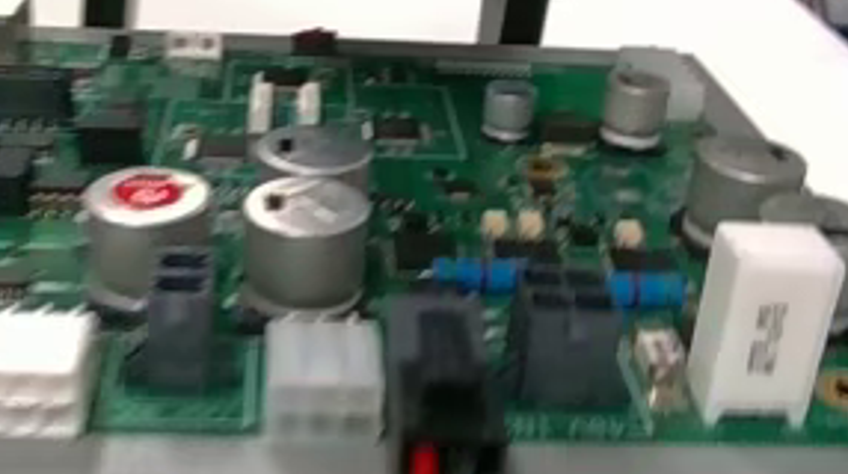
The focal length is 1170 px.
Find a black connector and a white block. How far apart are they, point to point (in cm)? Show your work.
Black connector: pixel (437, 371), depth ≈ 13.7 cm
White block: pixel (763, 324), depth ≈ 14.5 cm
Difference in the image plane ≈ 4.1 cm
Depth difference = 14.5 - 13.7 = 0.8 cm
Distance = sqrt(difference in the image plane^2 + depth difference^2) = sqrt(4.1^2 + 0.8^2) = 4.2 cm
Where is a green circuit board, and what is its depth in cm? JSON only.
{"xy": [431, 161], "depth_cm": 21.4}
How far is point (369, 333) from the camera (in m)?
0.148
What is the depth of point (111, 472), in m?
0.136
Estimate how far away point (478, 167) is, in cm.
21.4
